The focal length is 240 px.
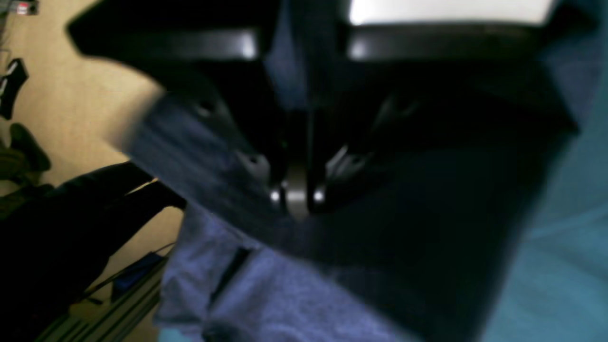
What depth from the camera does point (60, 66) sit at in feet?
3.870

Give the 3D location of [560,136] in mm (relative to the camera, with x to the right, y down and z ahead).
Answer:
(149, -20, 146)

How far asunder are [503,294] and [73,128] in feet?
5.716

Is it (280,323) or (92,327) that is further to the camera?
(92,327)

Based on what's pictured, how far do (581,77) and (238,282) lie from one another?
0.868 feet

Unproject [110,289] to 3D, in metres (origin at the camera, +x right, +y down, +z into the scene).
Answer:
(-0.516, 0.320, 0.687)

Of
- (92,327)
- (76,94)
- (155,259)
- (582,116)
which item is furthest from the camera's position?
(76,94)

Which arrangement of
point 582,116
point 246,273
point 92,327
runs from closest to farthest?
point 582,116
point 246,273
point 92,327

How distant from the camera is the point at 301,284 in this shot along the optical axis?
0.201 metres

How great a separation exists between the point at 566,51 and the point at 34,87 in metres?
1.920

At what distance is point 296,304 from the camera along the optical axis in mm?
209

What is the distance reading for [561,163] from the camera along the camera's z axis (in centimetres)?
15.2

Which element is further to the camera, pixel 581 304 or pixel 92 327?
pixel 92 327

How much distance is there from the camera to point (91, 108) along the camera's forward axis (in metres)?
1.225

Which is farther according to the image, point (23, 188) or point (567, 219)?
point (23, 188)

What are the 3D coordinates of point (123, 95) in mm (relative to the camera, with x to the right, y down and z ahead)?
(-818, -337, 1160)

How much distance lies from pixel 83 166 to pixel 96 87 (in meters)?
0.472

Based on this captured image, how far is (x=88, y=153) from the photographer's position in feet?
4.370

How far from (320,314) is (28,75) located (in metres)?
1.850

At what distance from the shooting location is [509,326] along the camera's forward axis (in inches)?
7.69

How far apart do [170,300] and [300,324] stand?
0.136m

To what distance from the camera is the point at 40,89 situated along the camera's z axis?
4.116ft

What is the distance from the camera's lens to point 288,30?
0.481 feet
